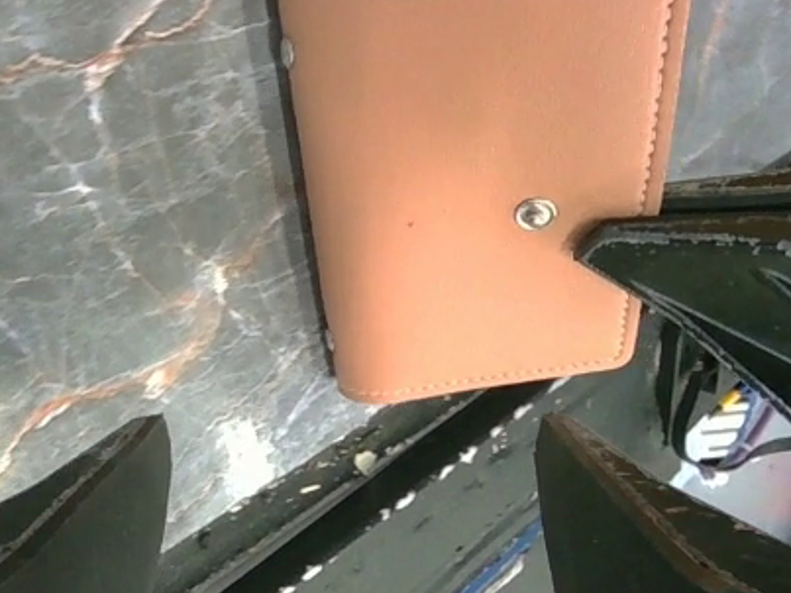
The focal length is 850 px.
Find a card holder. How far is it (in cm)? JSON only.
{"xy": [485, 79], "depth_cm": 16.9}
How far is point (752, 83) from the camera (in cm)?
39.8
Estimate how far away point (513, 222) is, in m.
0.188
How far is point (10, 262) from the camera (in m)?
0.154
